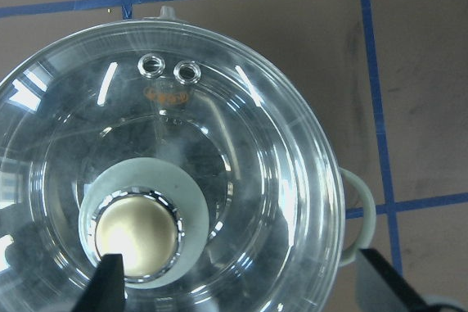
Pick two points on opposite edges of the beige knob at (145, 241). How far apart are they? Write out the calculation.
Real size ≈ 3.9 cm
Opposite edges: (106, 208), (169, 261)
Size in pixels = √((169 − 106)² + (261 − 208)²) = 82 px
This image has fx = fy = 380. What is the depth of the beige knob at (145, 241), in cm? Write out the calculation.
Distance = focal length × real size ÷ size in pixels = 380 × 3.9 ÷ 82 = 18.1 cm
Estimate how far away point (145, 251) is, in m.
0.177
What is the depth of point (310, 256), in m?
0.249
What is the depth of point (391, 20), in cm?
39.0
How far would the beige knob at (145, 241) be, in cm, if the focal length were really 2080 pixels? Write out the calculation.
Distance = focal length × real size ÷ size in pixels = 2080 × 3.9 ÷ 82 = 98.9 cm
